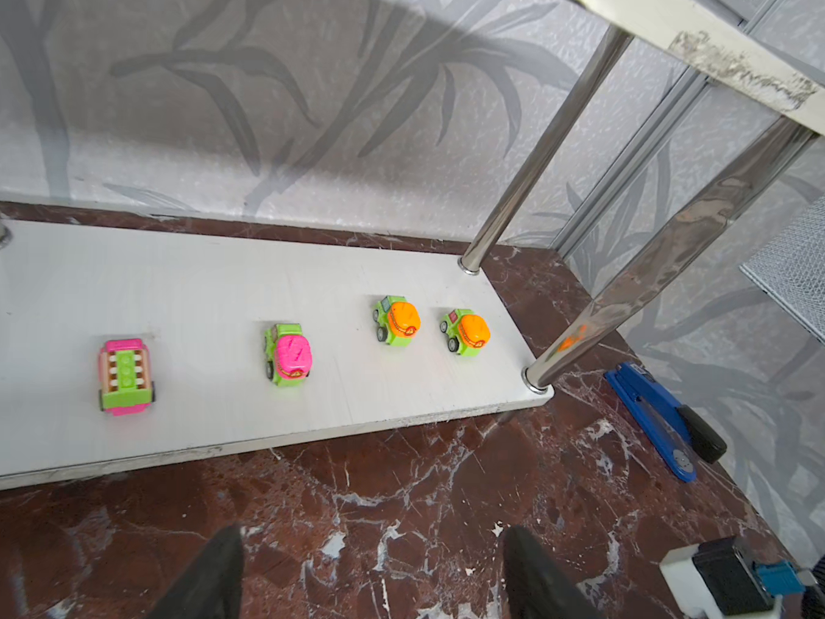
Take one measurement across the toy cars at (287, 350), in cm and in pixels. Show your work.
Real size ≈ 4.4 cm
Edges: (284, 324), (292, 385)
Size in pixels = √((292 − 284)² + (385 − 324)²) = 62 px
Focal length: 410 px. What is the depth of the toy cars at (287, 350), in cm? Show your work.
Depth = focal length × real size / size in pixels = 410 × 4.4 / 62 = 29.1 cm
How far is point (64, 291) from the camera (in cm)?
30.0
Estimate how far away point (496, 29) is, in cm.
49.2
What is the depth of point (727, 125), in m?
0.599
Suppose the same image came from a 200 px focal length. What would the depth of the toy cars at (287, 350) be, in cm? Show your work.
Depth = focal length × real size / size in pixels = 200 × 4.4 / 62 = 14.2 cm
